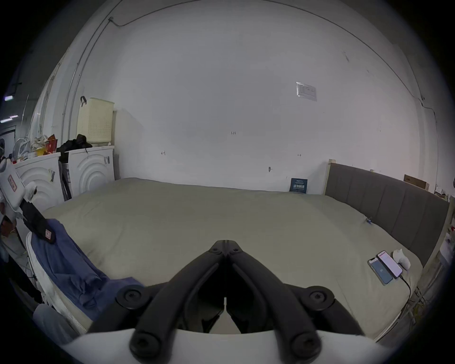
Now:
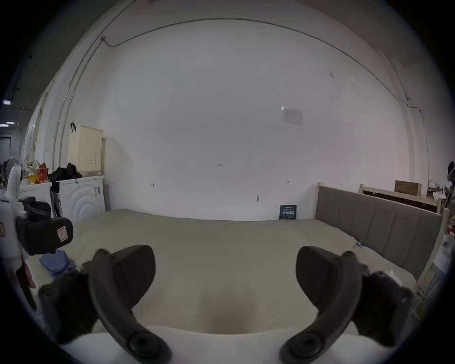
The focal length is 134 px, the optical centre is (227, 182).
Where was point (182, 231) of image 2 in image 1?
[193, 195]
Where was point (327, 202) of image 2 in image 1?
[338, 178]
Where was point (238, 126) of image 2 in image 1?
[252, 96]
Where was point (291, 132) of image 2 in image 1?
[305, 106]
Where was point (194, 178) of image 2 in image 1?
[206, 145]
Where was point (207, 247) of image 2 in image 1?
[218, 209]
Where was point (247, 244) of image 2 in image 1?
[258, 208]
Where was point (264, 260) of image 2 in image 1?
[276, 223]
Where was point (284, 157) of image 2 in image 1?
[297, 130]
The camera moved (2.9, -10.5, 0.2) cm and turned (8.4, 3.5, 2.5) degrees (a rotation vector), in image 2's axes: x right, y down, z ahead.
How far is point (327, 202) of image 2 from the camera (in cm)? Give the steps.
Match in image 1: (338, 178)
Lens distortion: too large to triangulate
Depth by eye ≈ 91.0 cm
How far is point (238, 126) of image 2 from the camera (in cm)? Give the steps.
Match in image 1: (252, 96)
Lens distortion: too large to triangulate
Depth by eye ≈ 109.0 cm
